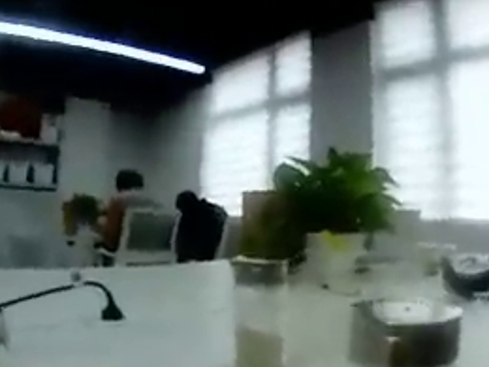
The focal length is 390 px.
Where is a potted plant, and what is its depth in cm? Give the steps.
Position in the image: (335, 202)
Edges: (288, 238), (384, 171)
Size in pixels = sqrt((384 - 288)**2 + (238 - 171)**2) = 117 px
Real size ~ 33.0 cm
Depth = focal length * real size / size in pixels = 390 * 33.0 / 117 = 110.0 cm
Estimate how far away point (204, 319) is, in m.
0.613
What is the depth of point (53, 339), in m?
0.430
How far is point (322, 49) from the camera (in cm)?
331.2
